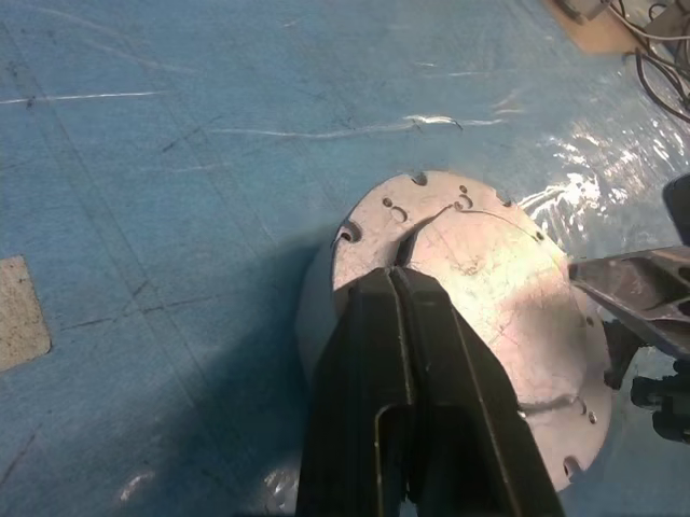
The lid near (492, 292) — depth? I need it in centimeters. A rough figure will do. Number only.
12
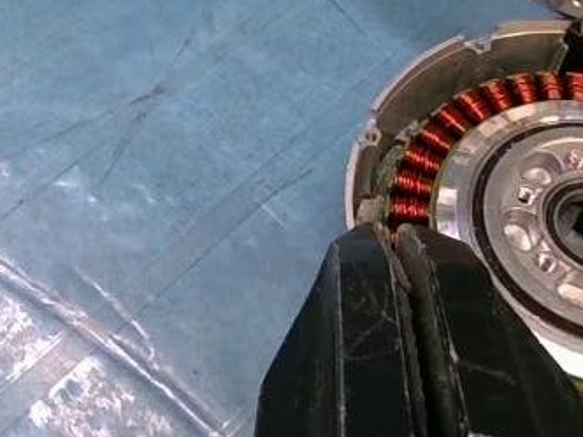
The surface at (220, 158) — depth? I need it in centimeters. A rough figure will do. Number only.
17
